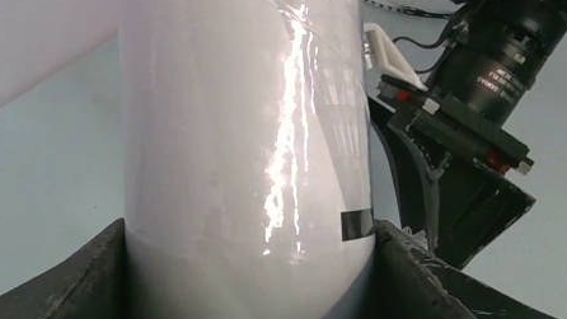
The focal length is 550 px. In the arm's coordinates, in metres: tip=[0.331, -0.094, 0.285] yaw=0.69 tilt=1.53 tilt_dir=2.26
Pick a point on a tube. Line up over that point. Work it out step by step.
Tube: pixel (242, 88)
Spot straight below the gripper: (256, 230)
Offset right in the image ≈ 0.005 m (measured in the arm's xy plane; from this camera angle, the point appears left of the landing spot)
Offset up in the image ≈ 0.001 m
Image right, in the arm's axes = (cos(yaw), sin(yaw)) = (cos(0.69), sin(0.69)) = (0.771, 0.637)
Image up, in the arm's axes = (-sin(yaw), cos(yaw)) = (-0.637, 0.771)
Move = offset right × image right + offset up × image up = 0.005 × (0.771, 0.637) + 0.001 × (-0.637, 0.771) = (0.003, 0.004) m
Goal = tip + move = (0.331, -0.094) + (0.003, 0.004) = (0.334, -0.090) m
Length of the move = √(0.003² + 0.004²) = 0.005 m
Lined up already (within 0.02 m)? 0.005 < 0.02, so yes
